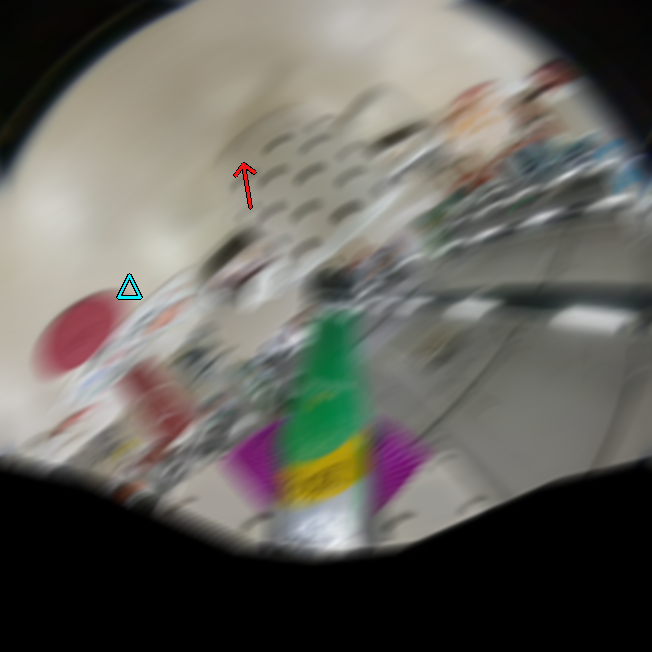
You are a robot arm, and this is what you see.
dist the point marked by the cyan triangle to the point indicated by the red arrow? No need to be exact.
Measured point to point, the point marked by the cyan triangle and the point indicated by the red arrow are 123 mm apart.

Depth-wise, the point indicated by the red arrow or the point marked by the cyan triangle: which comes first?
Between the point marked by the cyan triangle and the point indicated by the red arrow, the nearer to the camera turns out to be the point indicated by the red arrow.

